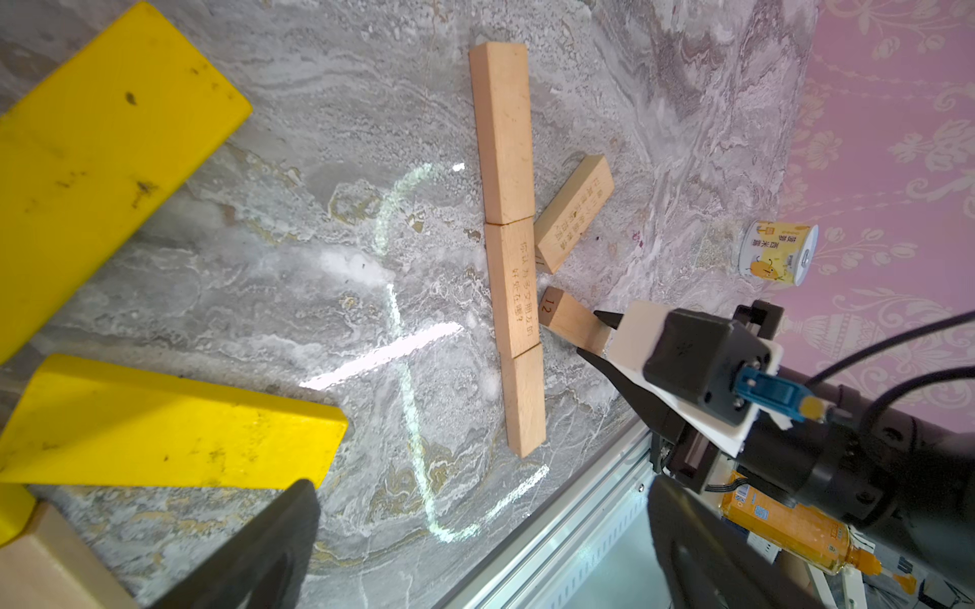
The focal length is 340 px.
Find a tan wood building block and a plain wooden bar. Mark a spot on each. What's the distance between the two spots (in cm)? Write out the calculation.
Tan wood building block: at (577, 204), depth ~ 20.9 cm
Plain wooden bar: at (566, 318), depth ~ 22.9 cm
Gap in the image plane ~ 6.6 cm
Depth gap = 22.9 - 20.9 = 2.0 cm
Total distance = sqrt(gap in the image plane**2 + depth gap**2) = sqrt(6.6**2 + 2.0**2) = 6.9 cm
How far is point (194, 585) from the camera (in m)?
0.061
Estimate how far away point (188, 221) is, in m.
0.111
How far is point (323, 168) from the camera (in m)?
0.132
